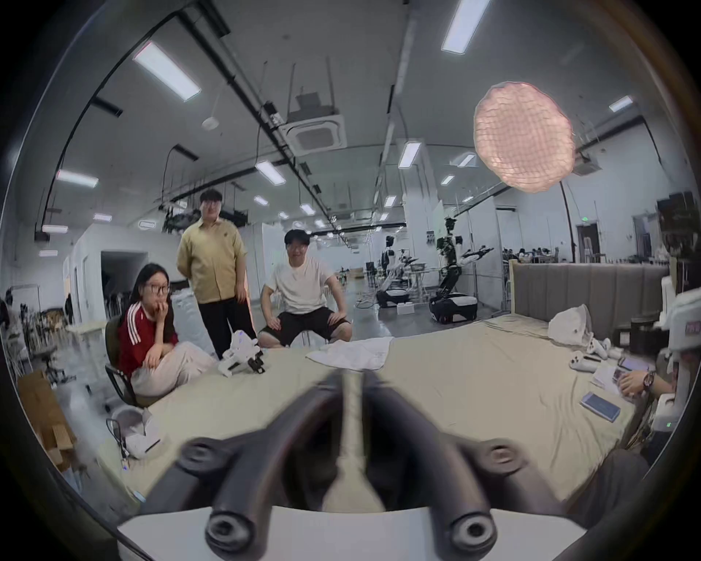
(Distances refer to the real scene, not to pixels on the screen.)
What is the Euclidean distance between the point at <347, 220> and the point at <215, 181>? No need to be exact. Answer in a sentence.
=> Between the point at <347, 220> and the point at <215, 181>, the distance is 5.1 m.
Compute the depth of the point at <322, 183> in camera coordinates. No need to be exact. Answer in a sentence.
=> The camera sees the point at <322, 183> at a depth of 7.4 m.
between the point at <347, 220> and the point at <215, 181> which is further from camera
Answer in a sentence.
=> Of the point at <347, 220> and the point at <215, 181>, the camera is farther from the point at <347, 220>.
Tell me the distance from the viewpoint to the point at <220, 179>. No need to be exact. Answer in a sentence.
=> From the lens, the point at <220, 179> is about 4.4 m away.
